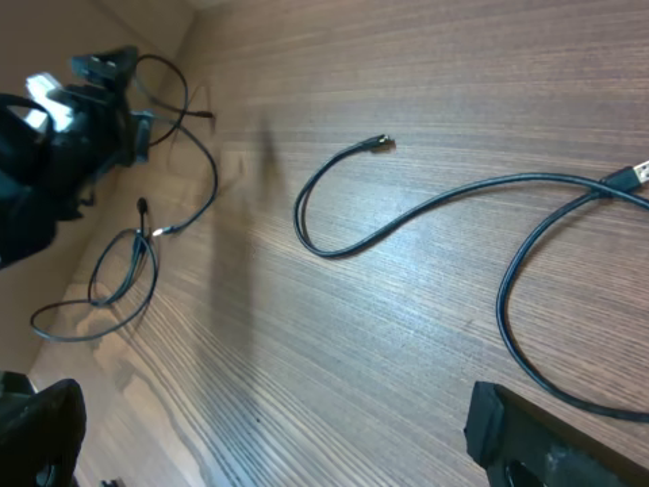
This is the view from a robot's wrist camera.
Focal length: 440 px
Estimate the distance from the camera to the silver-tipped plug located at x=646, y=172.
28.8 cm

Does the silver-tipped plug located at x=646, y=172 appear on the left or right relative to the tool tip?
right

